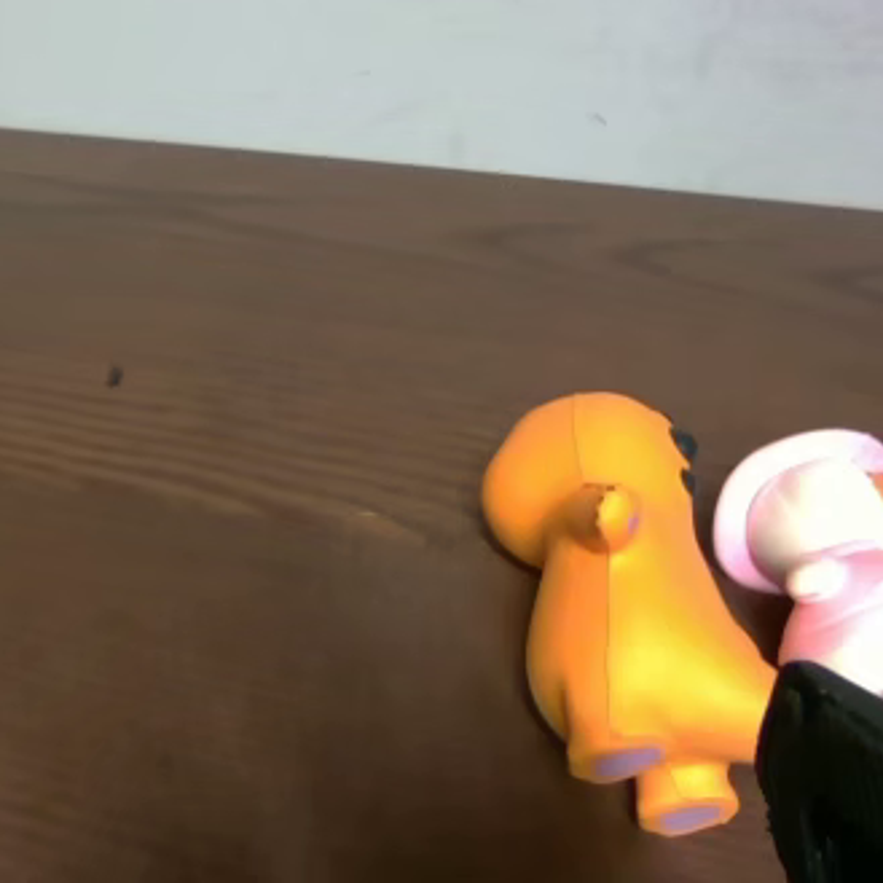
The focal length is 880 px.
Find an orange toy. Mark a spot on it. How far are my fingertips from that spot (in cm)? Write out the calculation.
Where the fingertips would meet: at (326, 710), depth ≈ 9.5 cm
Orange toy: at (653, 677), depth ≈ 22.3 cm
Forward = object depth − fingertip depth = 22.3 − 9.5 = 12.8 cm
Right of the fingertips ≈ 8.3 cm
Down from the fingertips ≈ 3.7 cm
Total distance = √(forward² + right² + down²) = √(12.8² + 8.3² + 3.7²) = 15.7 cm
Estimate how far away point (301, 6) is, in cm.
56.0
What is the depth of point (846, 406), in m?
0.396
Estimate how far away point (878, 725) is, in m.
0.075
